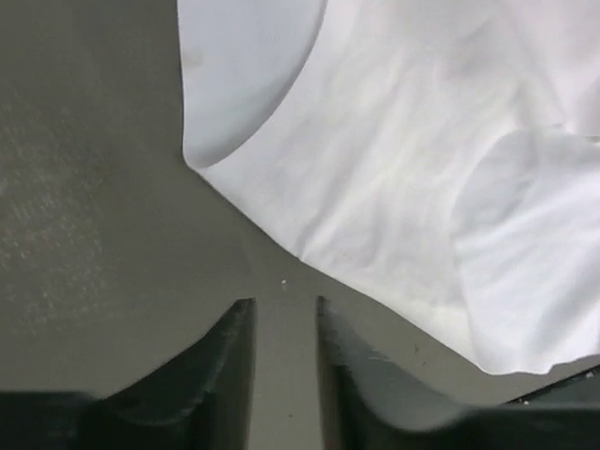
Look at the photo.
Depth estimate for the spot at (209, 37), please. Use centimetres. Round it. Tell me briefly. Roughly 16 cm.
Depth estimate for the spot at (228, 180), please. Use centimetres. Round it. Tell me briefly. Roughly 17 cm.
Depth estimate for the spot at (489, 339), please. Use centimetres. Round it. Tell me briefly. Roughly 22 cm.
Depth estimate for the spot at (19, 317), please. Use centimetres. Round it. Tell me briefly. Roughly 17 cm.
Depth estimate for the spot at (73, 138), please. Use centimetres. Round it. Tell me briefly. Roughly 16 cm.
